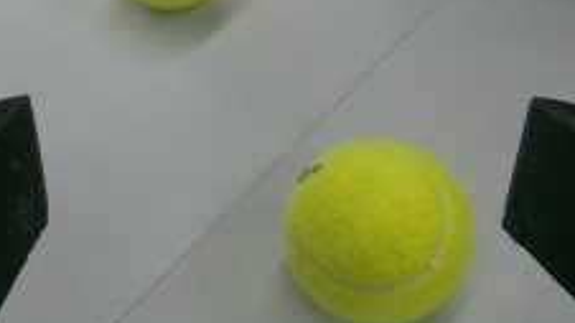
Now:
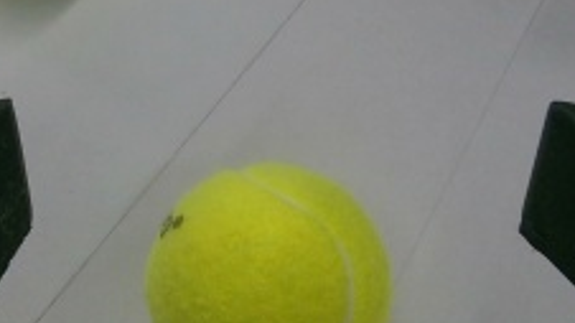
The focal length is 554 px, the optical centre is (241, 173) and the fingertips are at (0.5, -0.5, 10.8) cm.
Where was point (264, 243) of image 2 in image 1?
[384, 177]
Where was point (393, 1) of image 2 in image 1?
[470, 51]
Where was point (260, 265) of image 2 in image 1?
[382, 191]
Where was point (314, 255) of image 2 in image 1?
[421, 189]
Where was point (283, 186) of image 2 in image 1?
[398, 148]
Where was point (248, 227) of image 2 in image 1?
[372, 168]
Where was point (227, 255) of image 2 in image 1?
[357, 185]
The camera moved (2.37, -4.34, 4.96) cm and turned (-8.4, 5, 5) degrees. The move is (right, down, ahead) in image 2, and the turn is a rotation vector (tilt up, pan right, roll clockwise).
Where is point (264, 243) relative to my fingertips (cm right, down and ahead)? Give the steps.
Same point in image 1: (384, 177)
Lens distortion: small
Without the rotation = (384, 177) rotated by (8.4, -5, -5) degrees = (331, 86)
Shift in y = 86 − 243 = -157 px
Pixels from centre = 86 − 173 = -87 px
Depth = (focal length × move down − pixels from centre × move ahead) / shift = (554 × (-4.34) − (-87) × 4.96) / (-157) = (-2404.36 − (-431.52)) / (-157) = -1972.84 / (-157) = 12.6 cm
Right of the camera = (x − centre x) × depth / focal length = (264 − 241) × 12.6 / 554 = 0.5 cm
Down from the camera = (y − centre y) × depth / focal length = (243 − 173) × 12.6 / 554 = 1.6 cm
From the fingertips = (right, down, depth) − fingertips = (0.5, 1.6, 12.6) − (0.5, -0.5, 10.8) = (0.0, 2.1, 1.8) cm
If I closed now, would that point be between the fingertips? no
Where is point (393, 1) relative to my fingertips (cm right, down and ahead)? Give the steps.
Same point in image 1: (470, 51)
Lens distortion: small
Without the rotation = (470, 51) rotated by (8.4, -5, -5) degrees = (409, -50)
Shift in y = -50 − 1 = -51 px
Pixels from centre = -50 − 173 = -223 px
Depth = (focal length × move down − pixels from centre × move ahead) / shift = (554 × (-4.34) − (-223) × 4.96) / (-51) = (-2404.36 − (-1106.08)) / (-51) = -1298.28 / (-51) = 25.5 cm
Right of the camera = (x − centre x) × depth / focal length = (393 − 241) × 25.5 / 554 = 7.0 cm
Down from the camera = (y − centre y) × depth / focal length = (1 − 173) × 25.5 / 554 = -7.9 cm
From the fingertips = (right, down, depth) − fingertips = (7.0, -7.9, 25.5) − (0.5, -0.5, 10.8) = (6.5, -7.4, 14.7) cm
If I closed now, would that point be between the fingertips? no
